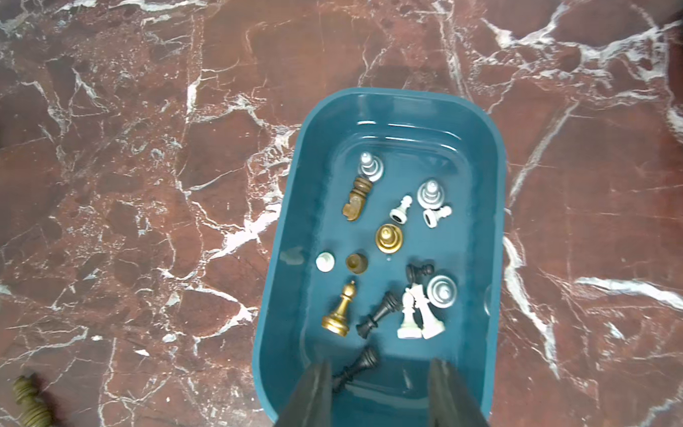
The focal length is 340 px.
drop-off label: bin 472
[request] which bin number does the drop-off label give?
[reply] bin 472
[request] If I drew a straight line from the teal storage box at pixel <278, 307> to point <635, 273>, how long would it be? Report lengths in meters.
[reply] Close to 0.298 m.
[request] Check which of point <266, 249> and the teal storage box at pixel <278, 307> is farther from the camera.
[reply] My answer is point <266, 249>.
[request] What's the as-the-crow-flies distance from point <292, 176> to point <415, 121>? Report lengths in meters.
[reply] Just about 0.120 m.
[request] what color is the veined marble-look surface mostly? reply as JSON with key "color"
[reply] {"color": "reddish brown"}
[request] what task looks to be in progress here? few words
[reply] picking up or sorting small game pieces
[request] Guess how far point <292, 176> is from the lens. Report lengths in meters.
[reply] It's 0.276 m away.
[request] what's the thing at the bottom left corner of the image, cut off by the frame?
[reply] a brownish-gold piece with a ridged shape
